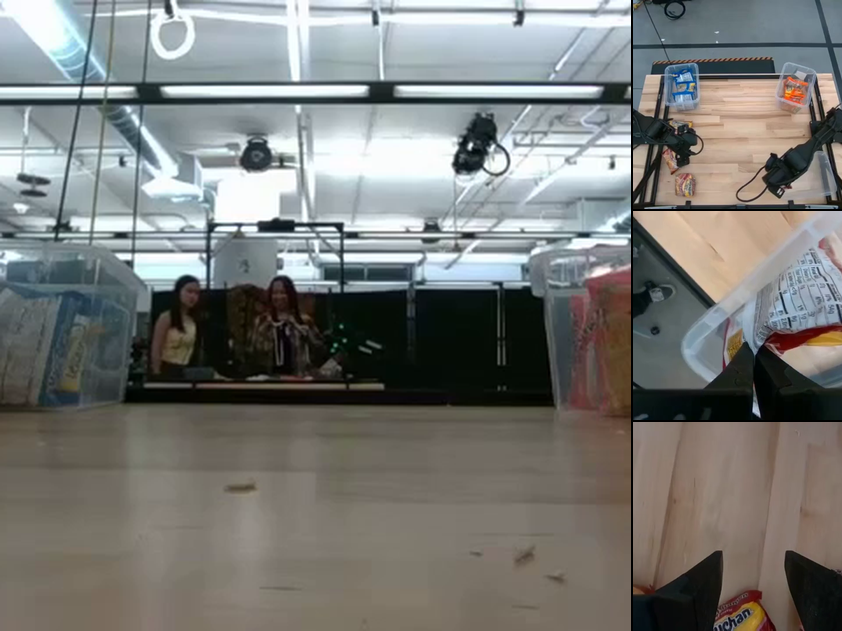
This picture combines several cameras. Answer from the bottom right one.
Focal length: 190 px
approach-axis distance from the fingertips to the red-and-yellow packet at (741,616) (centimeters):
7.6
